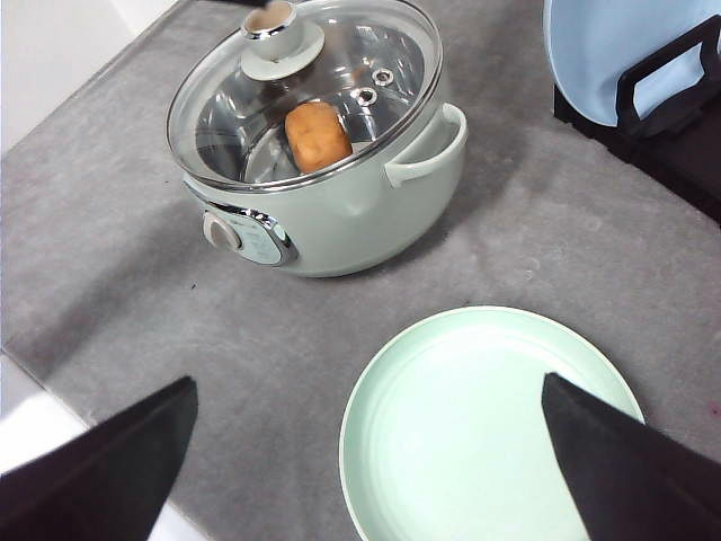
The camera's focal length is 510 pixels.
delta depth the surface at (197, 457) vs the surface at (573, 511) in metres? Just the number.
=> 0.093
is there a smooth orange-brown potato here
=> yes
